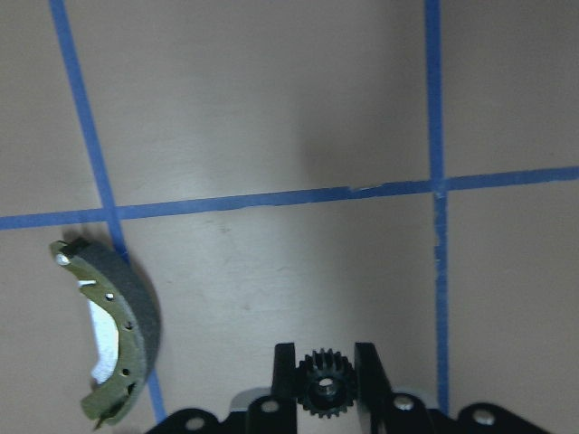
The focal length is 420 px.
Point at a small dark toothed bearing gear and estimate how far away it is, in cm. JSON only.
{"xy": [327, 375], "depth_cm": 15.3}
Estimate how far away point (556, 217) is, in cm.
31.0
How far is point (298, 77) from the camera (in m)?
0.27
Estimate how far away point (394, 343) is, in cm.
33.8
